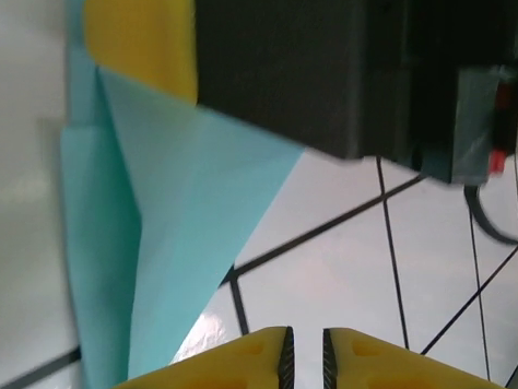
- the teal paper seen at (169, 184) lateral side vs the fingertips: Left
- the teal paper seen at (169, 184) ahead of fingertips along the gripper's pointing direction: 5.5 cm
